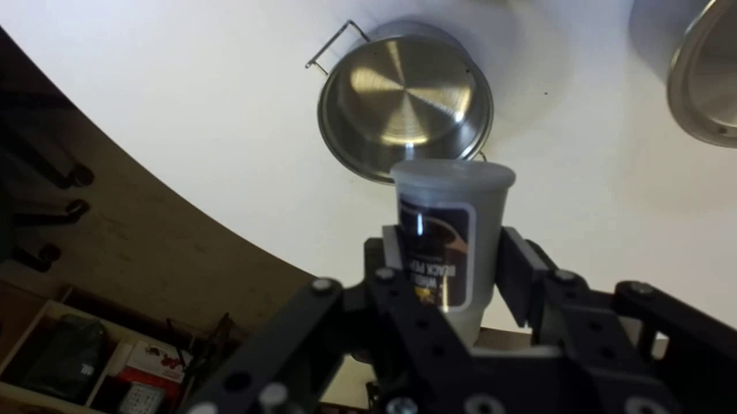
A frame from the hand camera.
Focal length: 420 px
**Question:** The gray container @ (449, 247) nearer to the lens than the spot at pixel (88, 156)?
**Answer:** Yep

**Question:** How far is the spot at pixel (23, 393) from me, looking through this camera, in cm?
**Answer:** Estimated at 152.3 cm.

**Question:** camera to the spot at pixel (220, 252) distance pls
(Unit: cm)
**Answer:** Roughly 149.0 cm from the viewpoint.

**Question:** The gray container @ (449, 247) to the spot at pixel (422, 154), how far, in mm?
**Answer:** About 130 mm apart.

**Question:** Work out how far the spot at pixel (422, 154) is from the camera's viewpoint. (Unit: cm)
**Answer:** I'd estimate 27.1 cm.

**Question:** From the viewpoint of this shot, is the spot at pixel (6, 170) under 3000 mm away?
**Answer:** Yep

